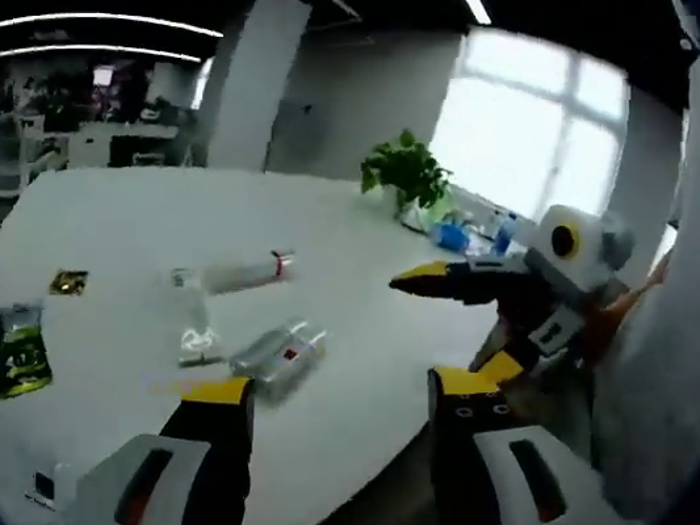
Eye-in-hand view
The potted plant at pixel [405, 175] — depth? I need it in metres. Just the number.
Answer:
1.054
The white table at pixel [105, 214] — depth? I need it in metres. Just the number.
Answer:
0.440
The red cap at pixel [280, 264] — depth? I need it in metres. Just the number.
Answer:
0.458
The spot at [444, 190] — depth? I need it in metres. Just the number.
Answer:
1.140
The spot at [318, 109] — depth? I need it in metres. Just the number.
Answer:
3.045
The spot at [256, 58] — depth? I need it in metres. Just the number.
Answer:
2.182
